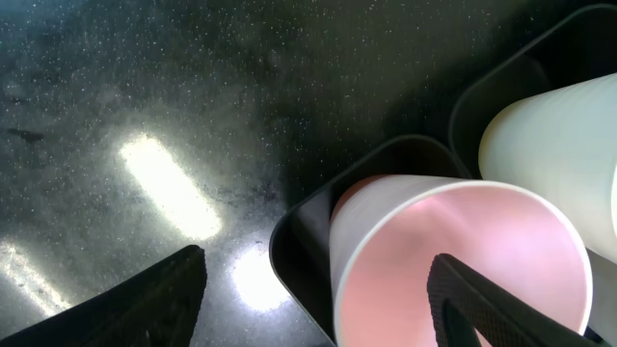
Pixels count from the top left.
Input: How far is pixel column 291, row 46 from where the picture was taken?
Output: Approx. 0.162 meters.
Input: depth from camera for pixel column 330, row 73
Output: Approx. 0.165 meters.
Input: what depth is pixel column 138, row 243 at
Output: Approx. 0.166 meters.
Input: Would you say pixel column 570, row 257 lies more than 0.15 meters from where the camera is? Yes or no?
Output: No.
